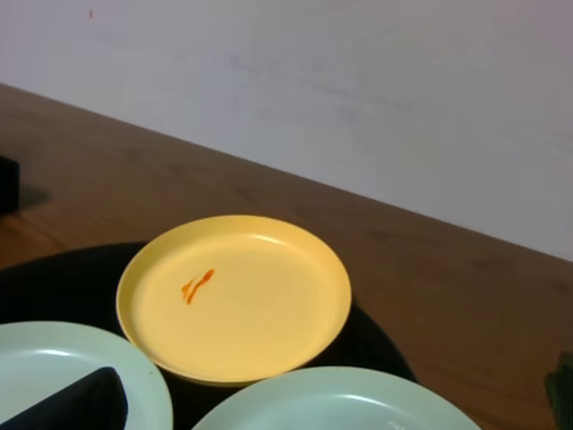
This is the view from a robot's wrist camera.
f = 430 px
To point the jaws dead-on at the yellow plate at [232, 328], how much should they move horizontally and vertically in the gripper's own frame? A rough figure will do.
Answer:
0.07 m left, 0.13 m down
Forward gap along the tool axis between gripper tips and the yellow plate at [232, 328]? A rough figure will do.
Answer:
0.20 m
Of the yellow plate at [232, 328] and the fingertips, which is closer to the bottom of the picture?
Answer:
the fingertips
